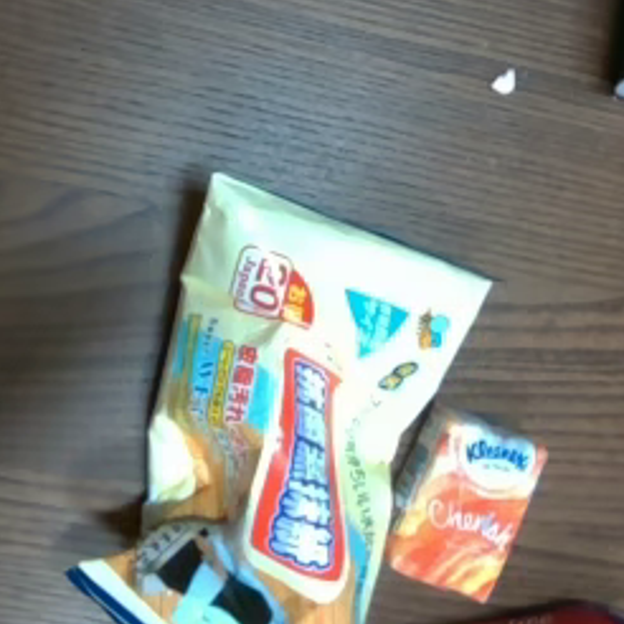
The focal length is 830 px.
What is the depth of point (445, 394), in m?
0.382
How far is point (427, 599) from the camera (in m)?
0.389
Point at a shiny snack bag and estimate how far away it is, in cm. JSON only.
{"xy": [325, 318], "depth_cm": 32.1}
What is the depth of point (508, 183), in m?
0.378
